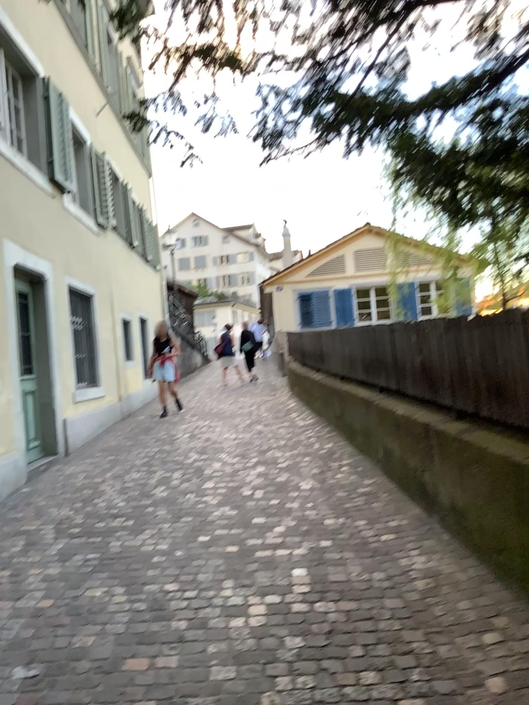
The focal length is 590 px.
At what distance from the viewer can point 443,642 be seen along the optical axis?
8.18 ft

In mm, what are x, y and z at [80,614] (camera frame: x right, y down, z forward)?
(-901, 1324, 2887)

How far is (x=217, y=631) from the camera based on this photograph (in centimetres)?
267

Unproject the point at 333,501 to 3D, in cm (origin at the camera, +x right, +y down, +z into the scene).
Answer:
(54, 121, 453)

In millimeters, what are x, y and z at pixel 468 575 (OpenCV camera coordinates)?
(1067, 1201, 3057)

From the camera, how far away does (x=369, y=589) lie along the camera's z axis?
9.84ft

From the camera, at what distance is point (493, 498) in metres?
3.00

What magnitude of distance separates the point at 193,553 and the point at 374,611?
4.11 feet

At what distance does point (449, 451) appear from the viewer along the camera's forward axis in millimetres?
3676

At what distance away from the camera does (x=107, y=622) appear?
9.16 ft

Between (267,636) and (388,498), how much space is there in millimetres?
2120

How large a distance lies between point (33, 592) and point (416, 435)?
2727 mm

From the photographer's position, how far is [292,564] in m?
3.36

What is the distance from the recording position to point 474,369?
134 inches

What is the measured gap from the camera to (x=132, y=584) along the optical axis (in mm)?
3191
